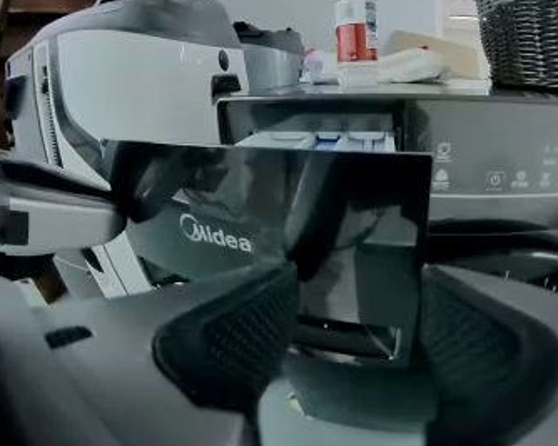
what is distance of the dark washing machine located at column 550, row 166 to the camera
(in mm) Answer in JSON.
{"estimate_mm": 139}
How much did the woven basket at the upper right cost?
Can't tell from the photo
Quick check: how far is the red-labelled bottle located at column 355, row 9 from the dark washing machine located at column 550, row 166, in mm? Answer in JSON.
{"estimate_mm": 306}
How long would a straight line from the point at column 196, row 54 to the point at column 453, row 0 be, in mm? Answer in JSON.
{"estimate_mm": 4669}
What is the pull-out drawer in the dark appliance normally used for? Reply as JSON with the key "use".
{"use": "holding laundry detergent and fabric softener"}
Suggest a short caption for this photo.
Robot gripper at an open detergent drawer
